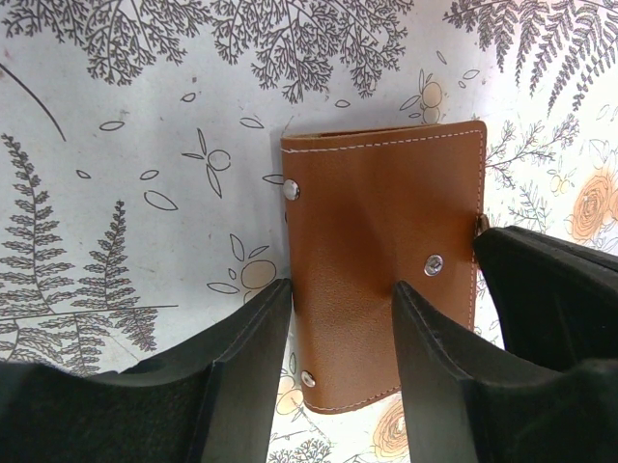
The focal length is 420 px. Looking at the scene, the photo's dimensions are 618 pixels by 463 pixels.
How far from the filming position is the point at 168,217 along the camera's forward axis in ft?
0.416

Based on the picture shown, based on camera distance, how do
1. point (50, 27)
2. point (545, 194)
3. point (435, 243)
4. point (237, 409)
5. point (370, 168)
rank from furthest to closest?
point (545, 194)
point (435, 243)
point (370, 168)
point (50, 27)
point (237, 409)

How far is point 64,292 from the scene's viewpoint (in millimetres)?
120

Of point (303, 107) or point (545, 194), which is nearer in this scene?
point (303, 107)

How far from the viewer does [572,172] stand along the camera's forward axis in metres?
0.217

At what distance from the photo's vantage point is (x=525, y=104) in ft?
0.604

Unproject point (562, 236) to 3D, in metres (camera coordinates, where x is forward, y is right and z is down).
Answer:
(0.233, 0.150, 0.003)

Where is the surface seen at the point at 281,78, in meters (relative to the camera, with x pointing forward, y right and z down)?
(0.129, -0.008, -0.047)

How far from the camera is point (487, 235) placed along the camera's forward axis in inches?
5.72

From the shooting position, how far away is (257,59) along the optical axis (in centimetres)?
12.5

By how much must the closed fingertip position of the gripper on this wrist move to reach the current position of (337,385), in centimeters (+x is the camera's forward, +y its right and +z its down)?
(1.1, 0.0, 3.9)

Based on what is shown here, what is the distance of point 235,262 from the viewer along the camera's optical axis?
0.141 metres

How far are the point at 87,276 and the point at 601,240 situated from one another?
28.8 centimetres

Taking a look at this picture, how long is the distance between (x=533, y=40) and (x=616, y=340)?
0.137m

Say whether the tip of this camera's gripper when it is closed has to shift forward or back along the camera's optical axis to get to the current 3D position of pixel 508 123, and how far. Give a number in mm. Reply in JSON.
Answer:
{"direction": "forward", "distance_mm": 34}

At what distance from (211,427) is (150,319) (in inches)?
3.01

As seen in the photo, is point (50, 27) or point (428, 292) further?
point (428, 292)

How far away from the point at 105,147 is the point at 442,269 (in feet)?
0.401

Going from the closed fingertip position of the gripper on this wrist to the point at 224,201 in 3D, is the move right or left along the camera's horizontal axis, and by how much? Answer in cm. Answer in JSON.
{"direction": "left", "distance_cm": 3.8}

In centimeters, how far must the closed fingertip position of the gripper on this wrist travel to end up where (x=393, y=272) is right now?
2.1

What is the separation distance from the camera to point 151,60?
0.113m

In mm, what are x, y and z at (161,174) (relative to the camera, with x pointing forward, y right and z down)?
(122, -42, -16)

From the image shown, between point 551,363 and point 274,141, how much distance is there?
11.1 cm

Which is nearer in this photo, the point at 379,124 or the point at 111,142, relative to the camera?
the point at 111,142

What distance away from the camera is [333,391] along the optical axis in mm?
160

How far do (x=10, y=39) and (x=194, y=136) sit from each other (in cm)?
4.5

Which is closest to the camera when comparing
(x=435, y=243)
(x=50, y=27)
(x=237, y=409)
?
(x=237, y=409)
